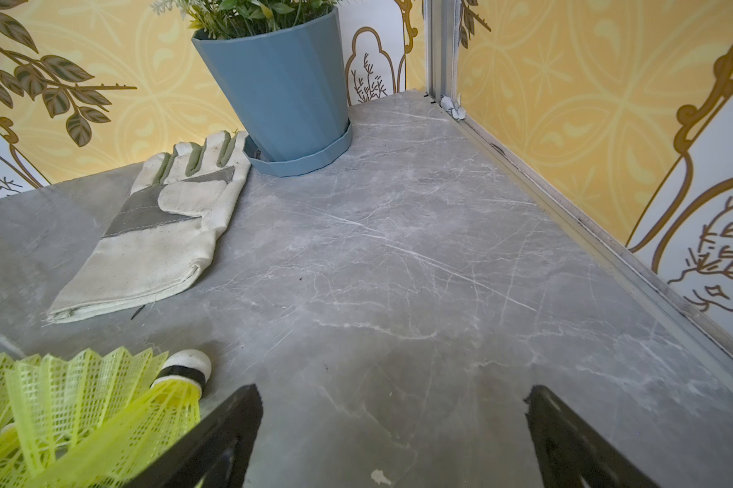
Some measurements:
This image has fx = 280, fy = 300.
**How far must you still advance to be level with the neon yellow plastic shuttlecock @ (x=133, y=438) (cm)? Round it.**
1 centimetre.

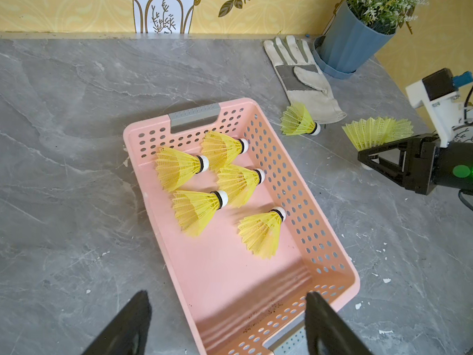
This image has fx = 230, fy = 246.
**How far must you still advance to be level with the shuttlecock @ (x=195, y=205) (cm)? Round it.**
19 centimetres.

